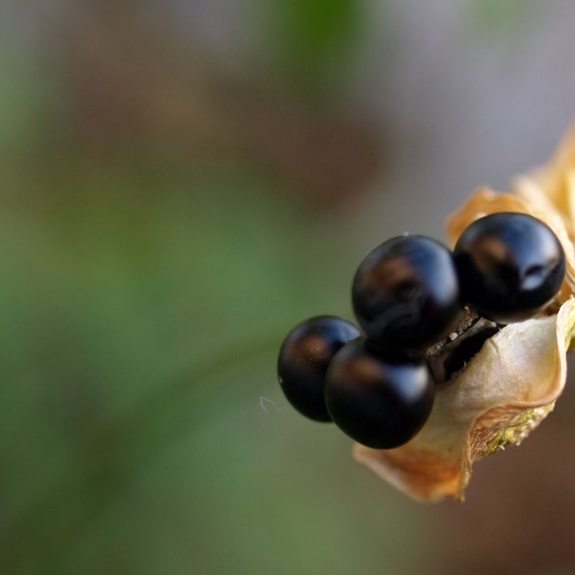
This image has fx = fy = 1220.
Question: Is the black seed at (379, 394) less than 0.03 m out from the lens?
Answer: Nope

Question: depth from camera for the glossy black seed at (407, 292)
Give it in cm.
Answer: Approx. 5.3 cm

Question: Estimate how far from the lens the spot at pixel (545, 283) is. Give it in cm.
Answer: Approx. 5.6 cm

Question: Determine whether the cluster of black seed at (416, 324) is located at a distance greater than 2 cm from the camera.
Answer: Yep

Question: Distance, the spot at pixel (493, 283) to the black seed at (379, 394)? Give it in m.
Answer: Approx. 0.007 m

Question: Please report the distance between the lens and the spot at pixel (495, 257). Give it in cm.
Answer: Approx. 5.5 cm

